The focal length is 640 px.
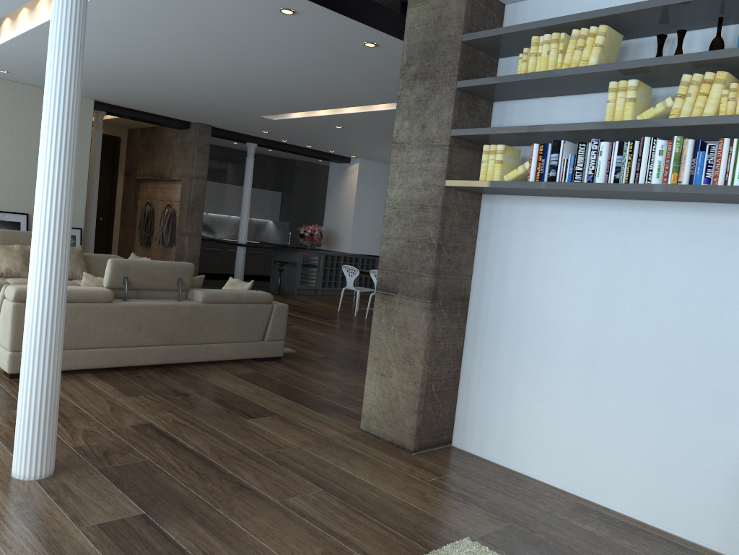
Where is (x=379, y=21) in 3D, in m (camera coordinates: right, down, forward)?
(0.07, -1.82, 4.54)

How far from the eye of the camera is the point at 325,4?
14.2 ft

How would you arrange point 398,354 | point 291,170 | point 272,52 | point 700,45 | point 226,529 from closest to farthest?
1. point 226,529
2. point 700,45
3. point 398,354
4. point 272,52
5. point 291,170

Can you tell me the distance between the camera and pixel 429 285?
4099mm

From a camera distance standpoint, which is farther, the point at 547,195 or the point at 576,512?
the point at 547,195

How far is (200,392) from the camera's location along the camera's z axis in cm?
506

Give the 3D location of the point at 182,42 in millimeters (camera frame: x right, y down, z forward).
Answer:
(-1776, -2230, 6093)

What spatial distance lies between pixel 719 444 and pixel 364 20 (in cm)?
348

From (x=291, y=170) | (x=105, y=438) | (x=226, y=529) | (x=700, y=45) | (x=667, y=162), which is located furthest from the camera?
(x=291, y=170)

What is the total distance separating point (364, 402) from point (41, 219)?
7.85 feet

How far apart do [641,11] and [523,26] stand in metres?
0.67

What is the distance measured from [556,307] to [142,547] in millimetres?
2600

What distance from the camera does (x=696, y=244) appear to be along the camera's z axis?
3334mm

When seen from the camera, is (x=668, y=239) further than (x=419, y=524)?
Yes

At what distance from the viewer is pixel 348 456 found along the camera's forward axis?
400 centimetres

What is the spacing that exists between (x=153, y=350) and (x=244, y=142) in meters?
7.54

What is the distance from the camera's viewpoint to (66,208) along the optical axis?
10.3ft

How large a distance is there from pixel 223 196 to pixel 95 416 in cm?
1096

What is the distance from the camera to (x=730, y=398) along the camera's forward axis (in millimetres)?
3196

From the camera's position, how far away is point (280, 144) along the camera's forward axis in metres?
12.7

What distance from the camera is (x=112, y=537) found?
2.70 m

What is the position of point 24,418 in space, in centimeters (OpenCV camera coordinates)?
(-169, 69, 314)

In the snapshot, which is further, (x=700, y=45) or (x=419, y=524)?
(x=700, y=45)
